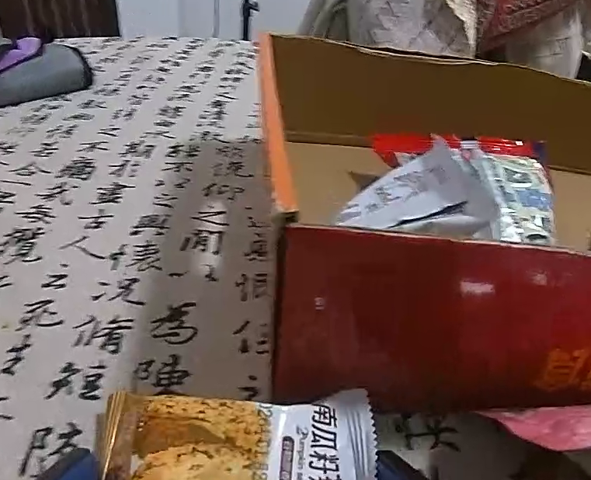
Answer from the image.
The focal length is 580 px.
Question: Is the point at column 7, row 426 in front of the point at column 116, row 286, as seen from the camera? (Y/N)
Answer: Y

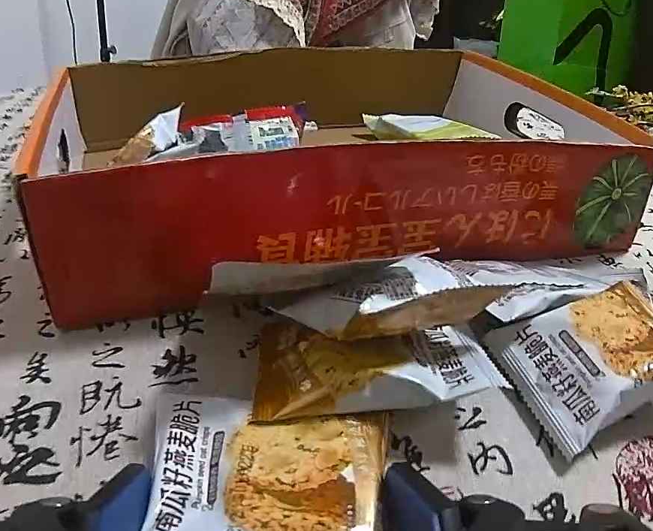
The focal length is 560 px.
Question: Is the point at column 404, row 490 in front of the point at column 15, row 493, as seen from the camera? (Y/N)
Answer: Y

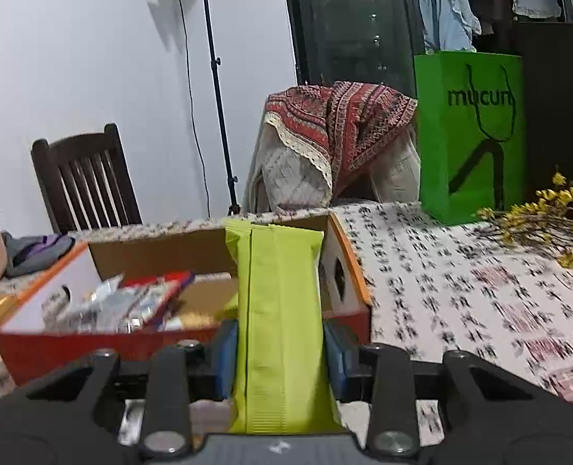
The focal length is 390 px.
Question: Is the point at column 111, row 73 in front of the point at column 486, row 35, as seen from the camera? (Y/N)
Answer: Y

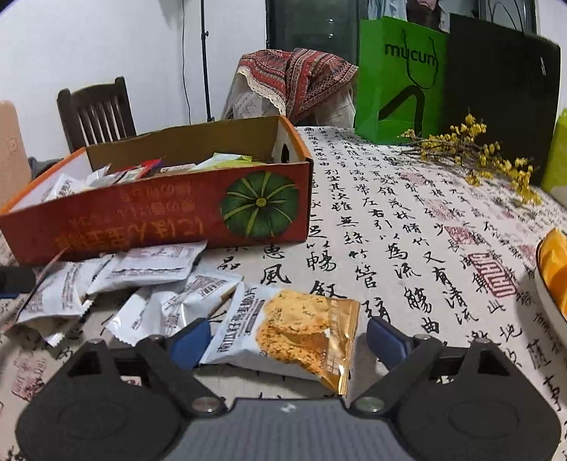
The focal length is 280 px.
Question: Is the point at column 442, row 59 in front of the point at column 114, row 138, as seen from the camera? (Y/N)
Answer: Y

